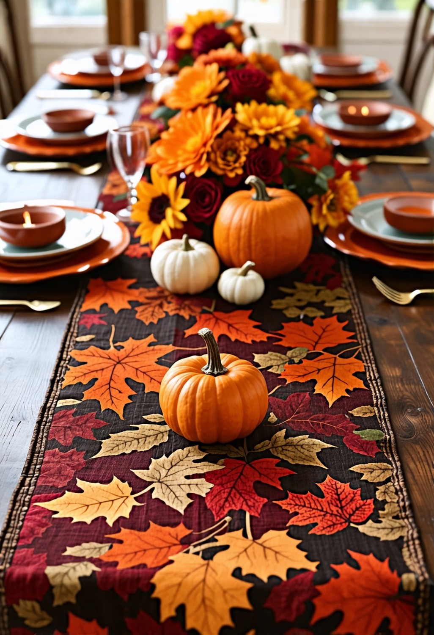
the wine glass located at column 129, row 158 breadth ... 0.07 metres
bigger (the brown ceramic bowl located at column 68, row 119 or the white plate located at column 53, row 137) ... the white plate
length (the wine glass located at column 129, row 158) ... 0.19 metres
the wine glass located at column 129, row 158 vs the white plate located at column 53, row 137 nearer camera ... the wine glass
